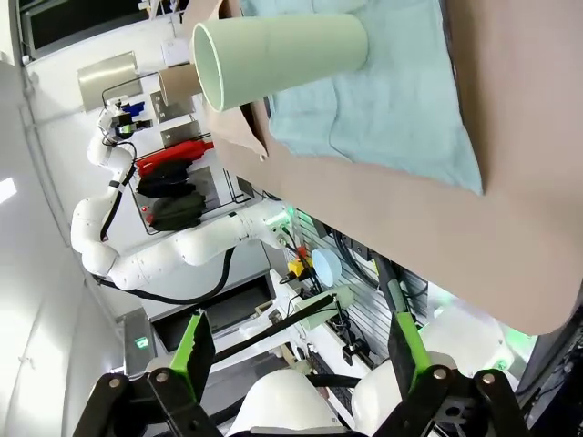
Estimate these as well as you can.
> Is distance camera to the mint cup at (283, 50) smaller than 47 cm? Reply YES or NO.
YES
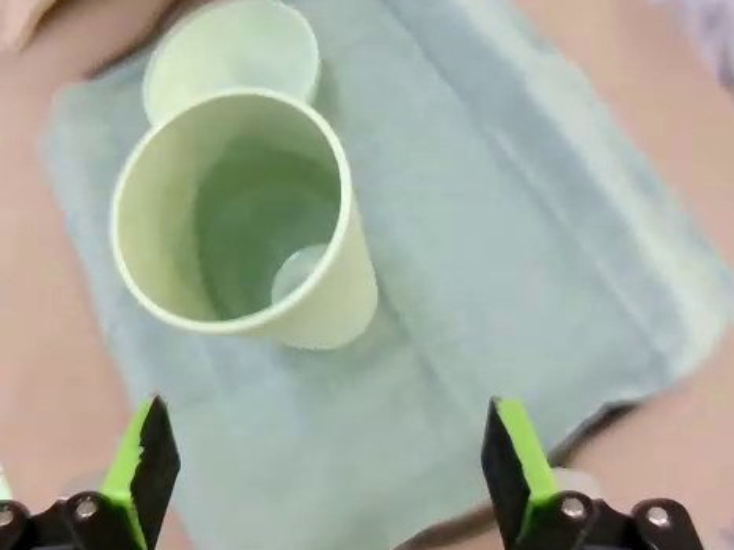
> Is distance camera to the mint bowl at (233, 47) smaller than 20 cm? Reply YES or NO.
NO
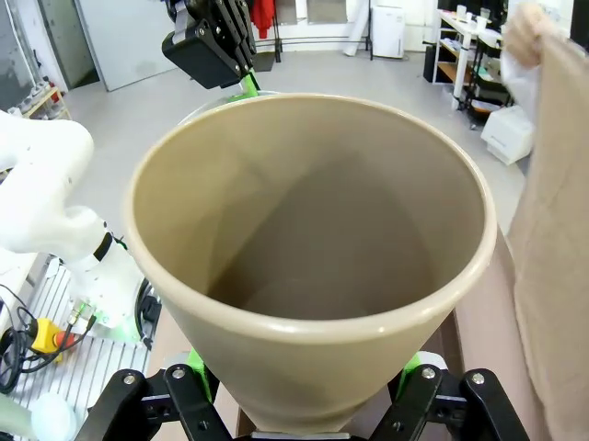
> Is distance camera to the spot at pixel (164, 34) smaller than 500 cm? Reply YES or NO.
YES
